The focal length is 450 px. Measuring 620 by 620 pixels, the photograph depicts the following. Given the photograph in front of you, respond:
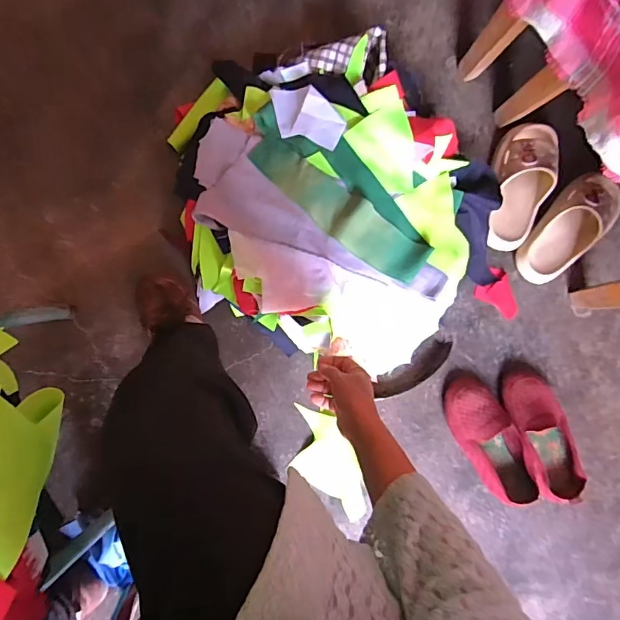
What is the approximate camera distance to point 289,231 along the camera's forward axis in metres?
0.69

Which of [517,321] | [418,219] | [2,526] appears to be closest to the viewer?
[2,526]

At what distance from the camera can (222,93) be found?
749 mm

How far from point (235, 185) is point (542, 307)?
0.57 meters

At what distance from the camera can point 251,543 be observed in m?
0.37

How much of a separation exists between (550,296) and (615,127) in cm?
41.7

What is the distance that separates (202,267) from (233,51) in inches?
16.03

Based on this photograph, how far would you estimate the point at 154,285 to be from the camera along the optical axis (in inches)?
28.67

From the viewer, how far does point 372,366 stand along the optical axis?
0.76 meters

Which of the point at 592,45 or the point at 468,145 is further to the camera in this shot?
the point at 468,145

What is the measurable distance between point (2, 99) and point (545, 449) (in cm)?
116.4

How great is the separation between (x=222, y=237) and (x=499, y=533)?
2.238 ft

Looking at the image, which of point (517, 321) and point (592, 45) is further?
point (517, 321)

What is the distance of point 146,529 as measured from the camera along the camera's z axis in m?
0.34

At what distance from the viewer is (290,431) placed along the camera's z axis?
0.77 metres

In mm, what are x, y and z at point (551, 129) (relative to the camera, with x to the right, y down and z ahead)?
(399, -303, 832)

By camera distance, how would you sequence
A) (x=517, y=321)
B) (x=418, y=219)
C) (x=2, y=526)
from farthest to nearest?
(x=517, y=321) → (x=418, y=219) → (x=2, y=526)

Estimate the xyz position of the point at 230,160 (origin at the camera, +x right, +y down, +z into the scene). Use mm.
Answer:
(-129, -232, 695)

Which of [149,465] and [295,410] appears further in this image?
[295,410]

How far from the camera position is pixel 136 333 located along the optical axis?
0.81 metres

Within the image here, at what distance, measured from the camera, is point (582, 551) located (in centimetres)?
83.3

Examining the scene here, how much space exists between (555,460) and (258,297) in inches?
22.50

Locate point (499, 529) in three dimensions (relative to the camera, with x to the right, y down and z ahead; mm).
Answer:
(314, 374, 814)
